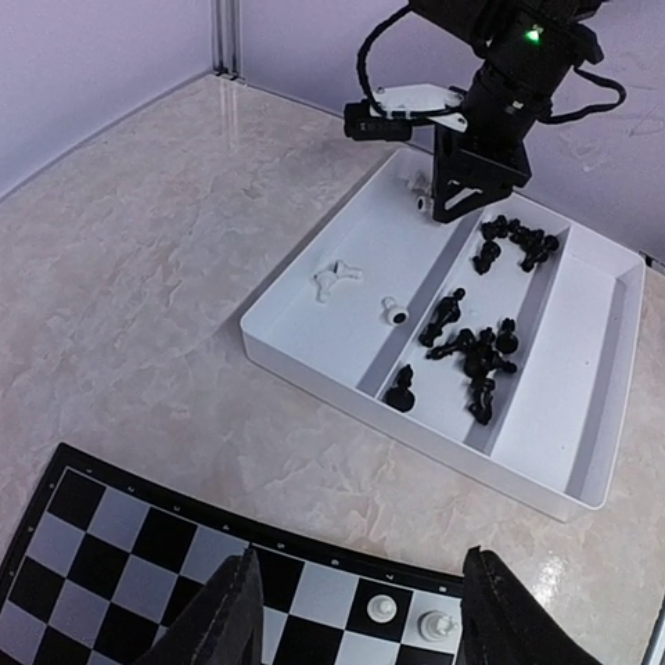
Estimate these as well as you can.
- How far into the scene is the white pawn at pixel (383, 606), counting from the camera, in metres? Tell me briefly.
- Looks like 0.237 m.
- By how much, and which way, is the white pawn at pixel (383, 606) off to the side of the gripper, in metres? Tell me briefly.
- Looks like 0.014 m to the right.
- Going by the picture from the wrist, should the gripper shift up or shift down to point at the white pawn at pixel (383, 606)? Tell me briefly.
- Down, in the image.
